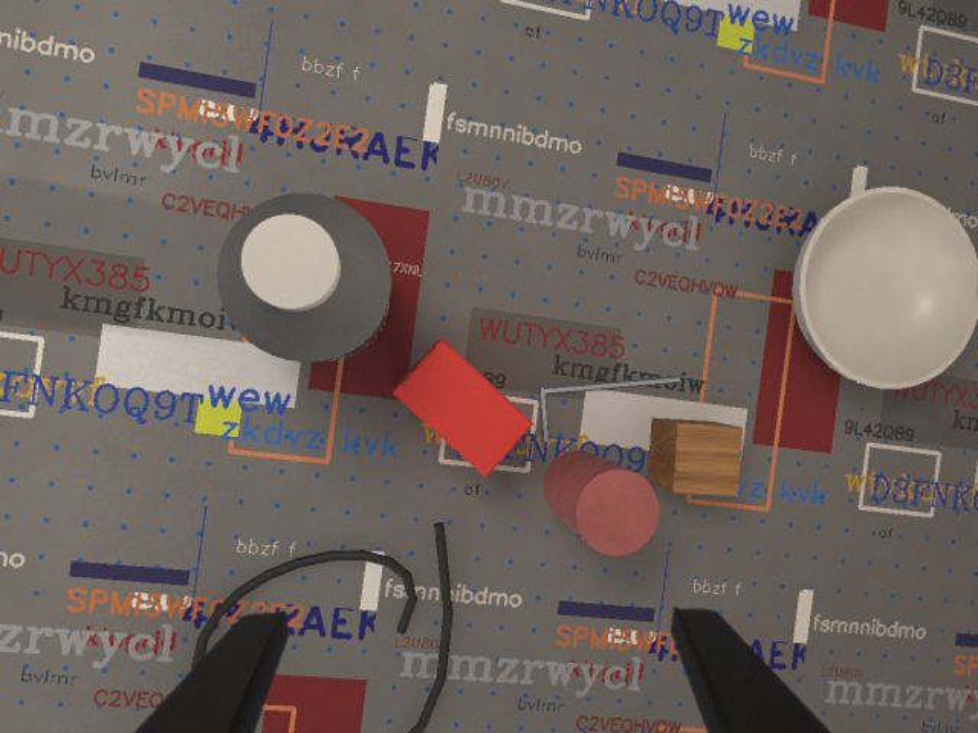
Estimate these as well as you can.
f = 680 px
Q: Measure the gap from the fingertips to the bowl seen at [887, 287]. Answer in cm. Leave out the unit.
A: 38.5
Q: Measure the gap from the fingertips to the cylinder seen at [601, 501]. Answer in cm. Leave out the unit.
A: 20.6
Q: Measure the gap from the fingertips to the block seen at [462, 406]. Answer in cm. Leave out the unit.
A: 21.3
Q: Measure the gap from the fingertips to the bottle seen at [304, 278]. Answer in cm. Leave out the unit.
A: 13.8
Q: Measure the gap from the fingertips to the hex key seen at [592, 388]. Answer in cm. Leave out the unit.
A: 27.1
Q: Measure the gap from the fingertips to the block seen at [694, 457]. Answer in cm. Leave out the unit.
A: 26.1
